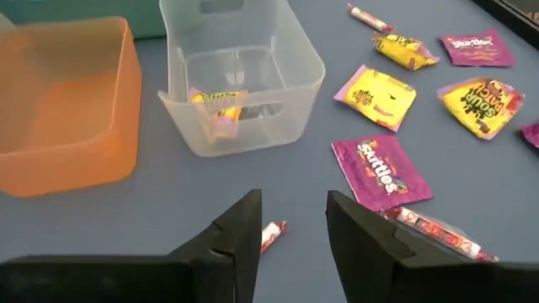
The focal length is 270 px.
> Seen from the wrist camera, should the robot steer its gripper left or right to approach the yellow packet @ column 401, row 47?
right
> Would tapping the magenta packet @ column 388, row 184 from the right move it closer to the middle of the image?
yes
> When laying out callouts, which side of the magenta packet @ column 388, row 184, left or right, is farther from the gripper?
right
